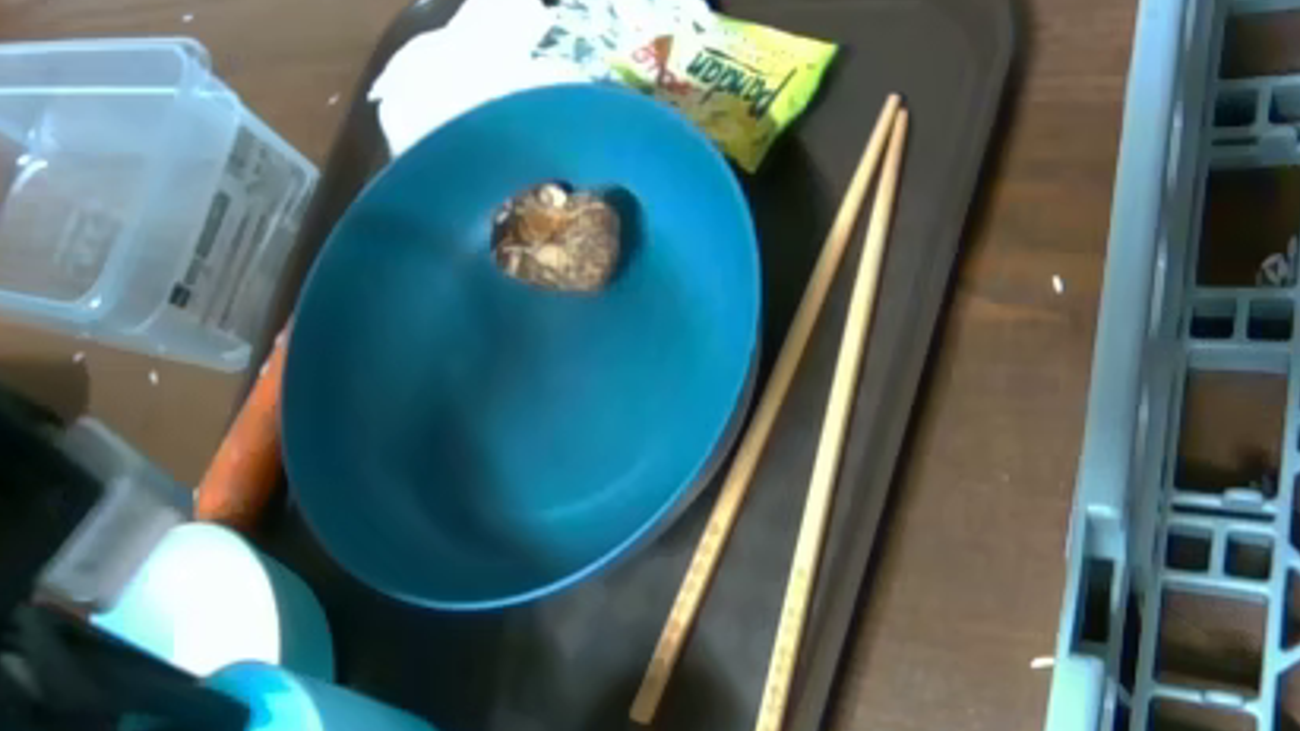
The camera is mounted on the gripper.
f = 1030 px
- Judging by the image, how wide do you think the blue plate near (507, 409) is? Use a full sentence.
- The estimated width of the blue plate near (507, 409) is 20.0 centimeters.
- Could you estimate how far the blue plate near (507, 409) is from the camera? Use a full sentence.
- The blue plate near (507, 409) is at a depth of 41.4 centimeters.
